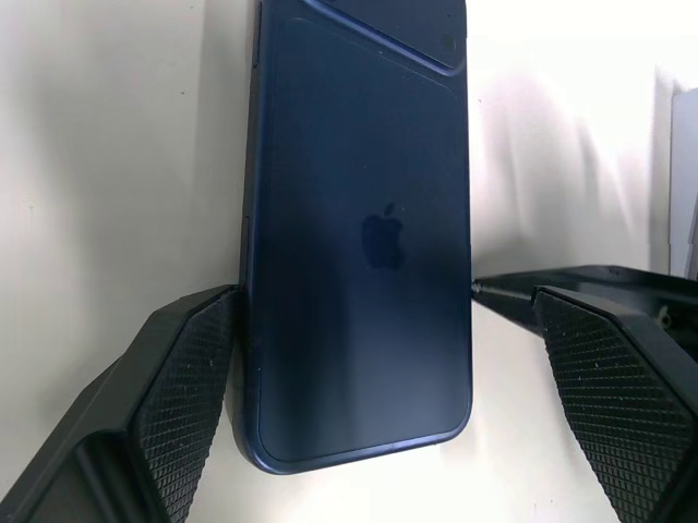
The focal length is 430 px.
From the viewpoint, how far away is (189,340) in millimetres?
69

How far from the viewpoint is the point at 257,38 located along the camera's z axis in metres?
0.102

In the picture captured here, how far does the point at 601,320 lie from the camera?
75mm

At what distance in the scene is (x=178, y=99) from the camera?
9.6 centimetres

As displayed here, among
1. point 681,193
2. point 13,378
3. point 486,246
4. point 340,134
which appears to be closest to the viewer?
point 13,378

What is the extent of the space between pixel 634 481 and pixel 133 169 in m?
0.109

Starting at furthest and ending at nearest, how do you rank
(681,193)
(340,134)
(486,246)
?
(681,193) > (486,246) > (340,134)

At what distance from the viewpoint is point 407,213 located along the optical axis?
0.390ft

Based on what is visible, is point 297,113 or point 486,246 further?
point 486,246

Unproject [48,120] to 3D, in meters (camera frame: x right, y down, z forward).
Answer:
(-0.060, -0.028, 0.084)

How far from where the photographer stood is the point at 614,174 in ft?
0.737

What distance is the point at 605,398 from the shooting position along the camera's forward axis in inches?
2.89

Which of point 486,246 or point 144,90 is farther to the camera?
point 486,246

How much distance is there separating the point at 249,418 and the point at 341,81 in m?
0.081

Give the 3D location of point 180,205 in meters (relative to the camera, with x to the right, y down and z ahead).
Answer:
(-0.037, -0.013, 0.094)

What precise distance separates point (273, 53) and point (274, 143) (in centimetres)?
2.2

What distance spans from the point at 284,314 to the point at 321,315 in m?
0.010

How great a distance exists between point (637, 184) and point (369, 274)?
0.213m

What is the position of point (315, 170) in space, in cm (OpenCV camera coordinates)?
(-0.8, -2.2, 10.1)

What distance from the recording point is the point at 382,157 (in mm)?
114

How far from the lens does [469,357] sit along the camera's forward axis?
12.9cm

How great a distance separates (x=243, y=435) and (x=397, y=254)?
0.058 meters

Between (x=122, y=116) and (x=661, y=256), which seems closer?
(x=122, y=116)
